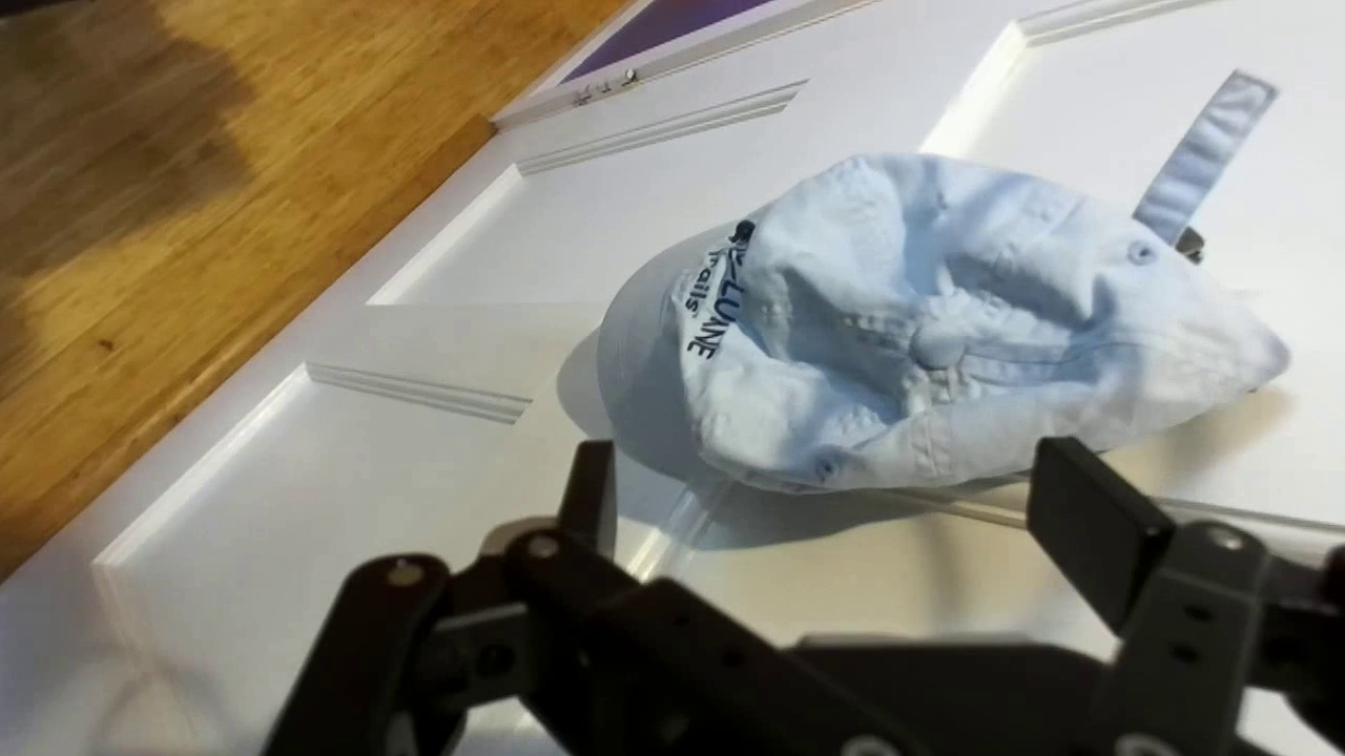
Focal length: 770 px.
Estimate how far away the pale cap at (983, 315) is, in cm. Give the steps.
Actual size ≈ 19.1 cm
Edge pixels: (676, 336), (1237, 299)
Apparent size = √((1237 - 676)² + (336 - 299)²) = 562 px
Distance = focal length · actual size / apparent size = 770 · 19.1 / 562 = 26.2 cm
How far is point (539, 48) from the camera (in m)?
1.299
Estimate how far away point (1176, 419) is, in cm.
23.0
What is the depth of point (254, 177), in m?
1.042
